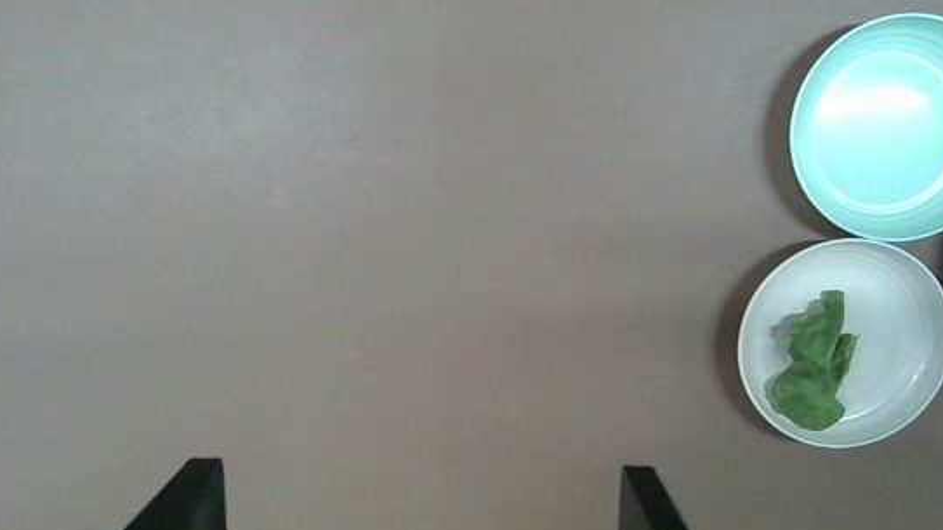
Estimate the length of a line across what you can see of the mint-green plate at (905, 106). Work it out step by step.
Real span ≈ 19.6 cm
Edges: (903, 14), (903, 238)
Span in the image = 238 − 14 = 224 px
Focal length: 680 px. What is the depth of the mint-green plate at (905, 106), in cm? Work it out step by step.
Depth = focal length × real span / span in the image = 680 × 19.6 / 224 = 59.5 cm
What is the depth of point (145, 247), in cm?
62.8
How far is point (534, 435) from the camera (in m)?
0.650
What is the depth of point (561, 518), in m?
0.661
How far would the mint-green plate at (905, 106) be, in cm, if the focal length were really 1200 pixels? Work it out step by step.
Depth = focal length × real span / span in the image = 1200 × 19.6 / 224 = 105.0 cm
